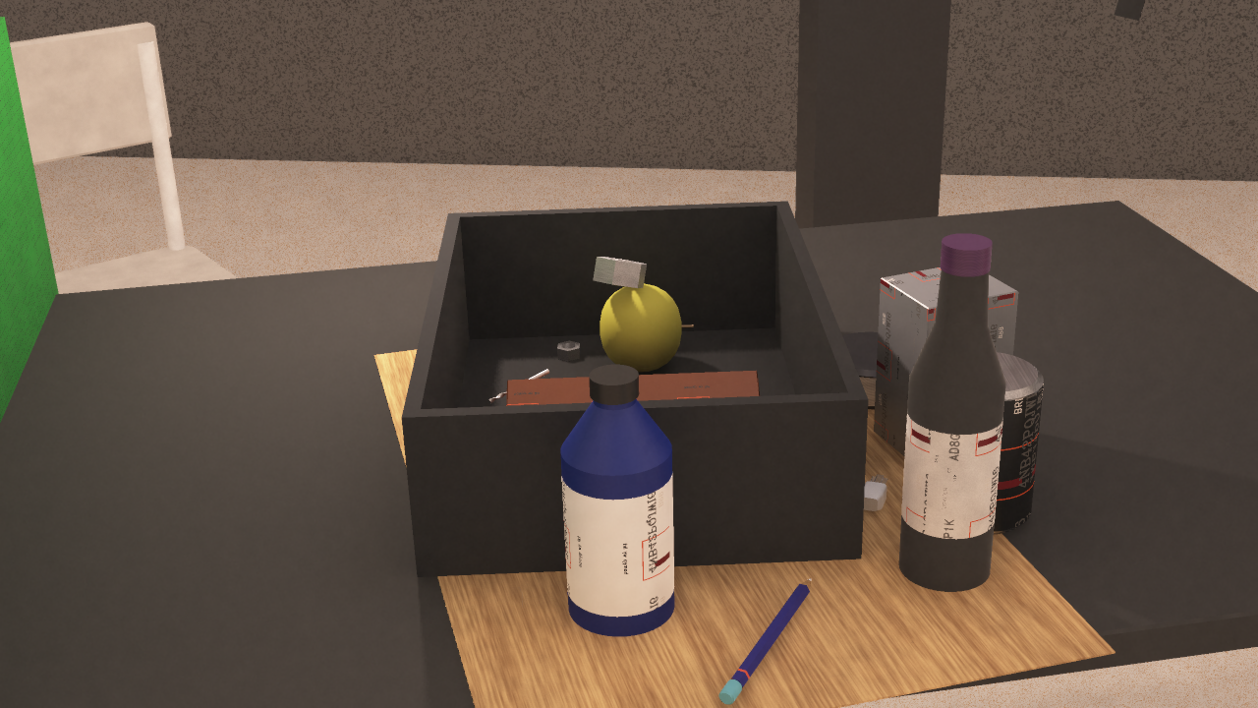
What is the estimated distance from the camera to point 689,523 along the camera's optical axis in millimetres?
1010

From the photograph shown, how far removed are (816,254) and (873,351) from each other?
1.073ft

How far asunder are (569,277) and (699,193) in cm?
299.0

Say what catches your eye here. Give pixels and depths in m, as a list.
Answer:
- bottle [953, 431]: 0.939 m

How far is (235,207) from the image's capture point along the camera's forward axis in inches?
169.05

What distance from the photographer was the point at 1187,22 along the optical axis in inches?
162.29

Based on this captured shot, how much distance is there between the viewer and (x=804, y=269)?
118.7 cm

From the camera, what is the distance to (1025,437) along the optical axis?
1021 mm

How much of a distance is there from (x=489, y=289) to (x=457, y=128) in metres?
3.301

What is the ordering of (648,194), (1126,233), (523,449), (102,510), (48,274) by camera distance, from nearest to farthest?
(523,449) → (102,510) → (48,274) → (1126,233) → (648,194)

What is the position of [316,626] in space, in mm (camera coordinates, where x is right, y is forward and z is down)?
(-200, 972, 175)

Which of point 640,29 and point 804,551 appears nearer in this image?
point 804,551

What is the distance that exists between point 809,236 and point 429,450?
0.729 meters

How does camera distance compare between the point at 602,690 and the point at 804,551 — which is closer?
the point at 602,690

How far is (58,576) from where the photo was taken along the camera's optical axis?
3.394 feet

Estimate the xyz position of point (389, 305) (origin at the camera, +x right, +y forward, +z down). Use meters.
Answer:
(-0.231, 1.464, -0.047)

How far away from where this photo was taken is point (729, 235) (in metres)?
1.340

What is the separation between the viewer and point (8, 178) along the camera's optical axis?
1.363m
